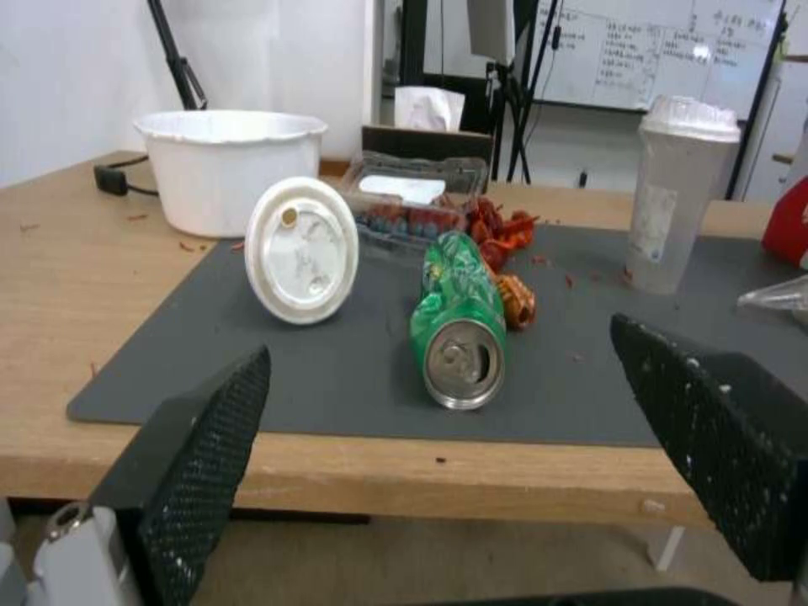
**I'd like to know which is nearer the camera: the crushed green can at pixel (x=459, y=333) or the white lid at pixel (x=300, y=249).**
the crushed green can

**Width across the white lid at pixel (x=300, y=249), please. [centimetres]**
9.1 centimeters

